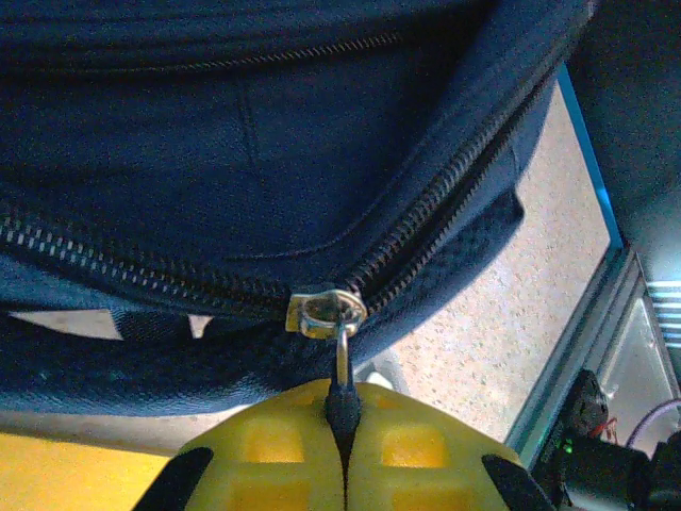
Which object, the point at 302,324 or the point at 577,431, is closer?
the point at 302,324

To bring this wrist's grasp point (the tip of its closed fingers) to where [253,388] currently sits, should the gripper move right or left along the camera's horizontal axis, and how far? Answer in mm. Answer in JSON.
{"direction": "left", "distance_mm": 22}

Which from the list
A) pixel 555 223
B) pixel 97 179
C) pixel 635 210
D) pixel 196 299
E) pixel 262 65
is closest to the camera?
pixel 196 299

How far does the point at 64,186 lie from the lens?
13.6 cm

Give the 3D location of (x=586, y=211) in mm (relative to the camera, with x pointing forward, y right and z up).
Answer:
(481, 288, 51)

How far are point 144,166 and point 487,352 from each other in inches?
11.67

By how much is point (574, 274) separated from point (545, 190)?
10.3 cm

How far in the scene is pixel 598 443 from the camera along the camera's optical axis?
1.224 feet

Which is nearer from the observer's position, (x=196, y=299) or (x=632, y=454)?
(x=196, y=299)

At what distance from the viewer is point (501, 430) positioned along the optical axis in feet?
1.134

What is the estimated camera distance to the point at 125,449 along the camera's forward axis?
0.166 meters

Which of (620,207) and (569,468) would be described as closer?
(569,468)

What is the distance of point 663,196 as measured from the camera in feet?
1.647

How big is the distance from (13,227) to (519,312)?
1.247 feet

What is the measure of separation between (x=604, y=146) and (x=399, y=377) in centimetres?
43.5

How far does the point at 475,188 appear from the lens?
103 millimetres

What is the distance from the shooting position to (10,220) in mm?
74

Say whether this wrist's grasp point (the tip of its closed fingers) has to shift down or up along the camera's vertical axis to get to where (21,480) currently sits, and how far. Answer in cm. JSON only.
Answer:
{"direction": "down", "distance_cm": 4.5}

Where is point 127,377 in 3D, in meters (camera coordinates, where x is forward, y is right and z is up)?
(0.099, -0.051, -0.029)

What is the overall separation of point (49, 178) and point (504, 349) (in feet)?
1.127

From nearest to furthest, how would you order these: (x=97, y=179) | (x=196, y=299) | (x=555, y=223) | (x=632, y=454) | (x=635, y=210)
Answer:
(x=196, y=299)
(x=97, y=179)
(x=632, y=454)
(x=555, y=223)
(x=635, y=210)

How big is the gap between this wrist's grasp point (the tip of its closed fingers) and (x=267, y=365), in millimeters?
22

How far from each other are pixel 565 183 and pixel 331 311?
17.71 inches

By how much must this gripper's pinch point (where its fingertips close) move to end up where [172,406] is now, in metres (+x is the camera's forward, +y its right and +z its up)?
(0.007, -0.042, -0.003)

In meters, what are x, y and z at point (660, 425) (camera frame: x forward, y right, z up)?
(0.579, 0.452, -0.240)

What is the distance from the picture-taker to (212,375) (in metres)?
0.100

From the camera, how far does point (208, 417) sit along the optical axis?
19.8cm
